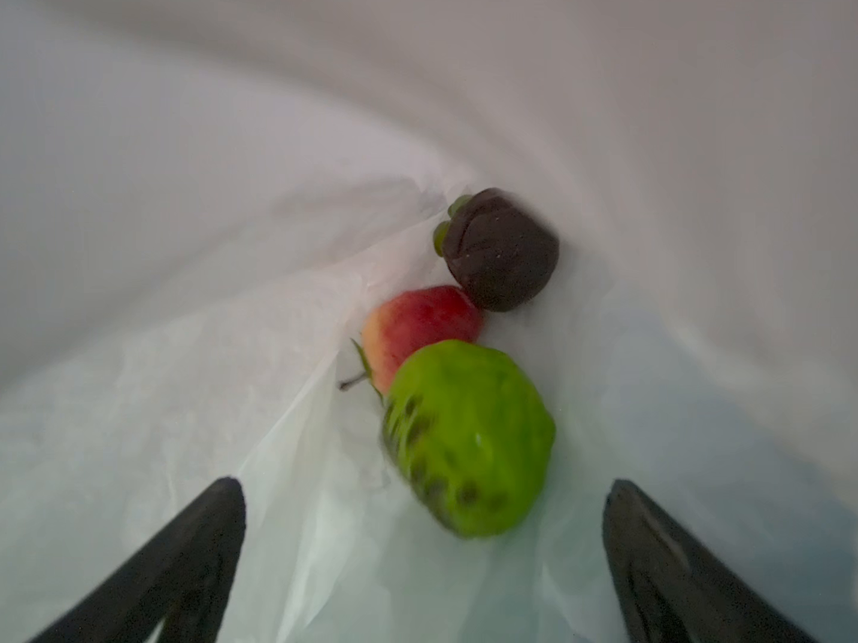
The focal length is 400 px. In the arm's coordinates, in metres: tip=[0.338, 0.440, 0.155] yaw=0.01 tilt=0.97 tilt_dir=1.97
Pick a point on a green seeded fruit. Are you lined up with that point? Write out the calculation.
Green seeded fruit: at (469, 434)
Going straight down, the gripper lands at: (494, 488)
Gap right in the picture ~ -0.006 m
Gap up in the picture ~ 0.016 m
Picture right, in the arm's axes = (cos(yaw), sin(yaw)) = (cos(0.01), sin(0.01)) = (1.000, 0.010)
Picture up, in the arm's axes = (-sin(yaw), cos(yaw)) = (-0.010, 1.000)
Move = gap right * picture right + gap up * picture up = -0.006 * (1.000, 0.010) + 0.016 * (-0.010, 1.000) = (-0.006, 0.016) m
New position = tip + move = (0.338, 0.440) + (-0.006, 0.016) = (0.332, 0.456) m
Length of the move = sqrt((-0.006)**2 + 0.016**2) = 0.017 m
Lined up (within 0.02 m)? 0.017 < 0.02, so yes
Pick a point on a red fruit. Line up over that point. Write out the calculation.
Red fruit: at (420, 323)
Going straight down, the gripper lands at: (494, 488)
Gap right in the picture ~ -0.031 m
Gap up in the picture ~ 0.060 m
Picture right, in the arm's axes = (cos(yaw), sin(yaw)) = (cos(0.01), sin(0.01)) = (1.000, 0.010)
Picture up, in the arm's axes = (-sin(yaw), cos(yaw)) = (-0.010, 1.000)
Move = gap right * picture right + gap up * picture up = -0.031 * (1.000, 0.010) + 0.060 * (-0.010, 1.000) = (-0.032, 0.060) m
New position = tip + move = (0.338, 0.440) + (-0.032, 0.060) = (0.306, 0.500) m
Length of the move = sqrt((-0.032)**2 + 0.060**2) = 0.068 m
Lined up already (within 0.02 m)? 0.068 >= 0.02, so no
